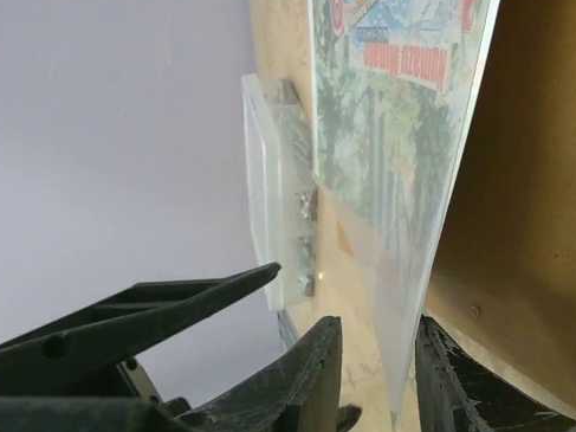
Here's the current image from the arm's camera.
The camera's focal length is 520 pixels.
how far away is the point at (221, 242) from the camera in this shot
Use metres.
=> 0.810m
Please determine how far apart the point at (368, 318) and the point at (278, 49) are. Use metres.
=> 0.336m
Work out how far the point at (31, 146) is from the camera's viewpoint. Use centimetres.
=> 74.2cm
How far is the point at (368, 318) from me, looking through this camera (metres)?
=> 0.339m
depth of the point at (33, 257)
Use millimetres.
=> 771mm
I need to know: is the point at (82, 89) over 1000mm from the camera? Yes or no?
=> No
